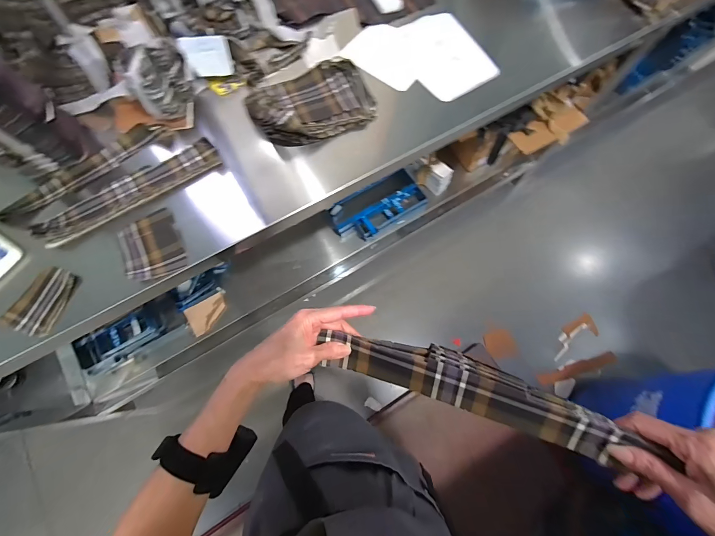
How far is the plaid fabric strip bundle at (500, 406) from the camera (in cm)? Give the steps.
Endpoints: (319, 332), (681, 462)
Actual size: about 41.9 cm
Apparent size = sqrt((681 - 319)^2 + (462 - 332)^2) = 385 px
Focal length: about 320 px
Distance = focal length * actual size / apparent size = 320 * 41.9 / 385 = 34.8 cm
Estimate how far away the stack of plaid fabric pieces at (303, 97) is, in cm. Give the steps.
Endpoints: (256, 127), (366, 86)
Actual size: about 24.6 cm
Apparent size = sqrt((366 - 256)^2 + (127 - 86)^2) = 117 px
Distance = focal length * actual size / apparent size = 320 * 24.6 / 117 = 67.3 cm
